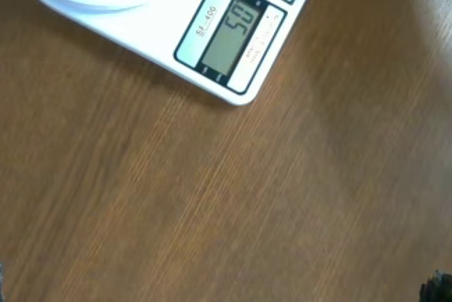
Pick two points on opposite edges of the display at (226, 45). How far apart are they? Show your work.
Actual size ≈ 5.0 cm
Edges: (214, 68), (249, 5)
Size in the image = √((249 − 214)² + (68 − 5)²) = 72 px
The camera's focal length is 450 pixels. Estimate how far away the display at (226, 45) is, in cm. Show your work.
Depth = focal length × actual size / size in the image = 450 × 5.0 / 72 = 31.2 cm
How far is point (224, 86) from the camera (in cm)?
30.6
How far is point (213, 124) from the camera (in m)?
0.320
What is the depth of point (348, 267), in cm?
31.1
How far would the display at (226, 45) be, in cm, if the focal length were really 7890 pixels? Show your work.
Depth = focal length × actual size / size in the image = 7890 × 5.0 / 72 = 547.9 cm
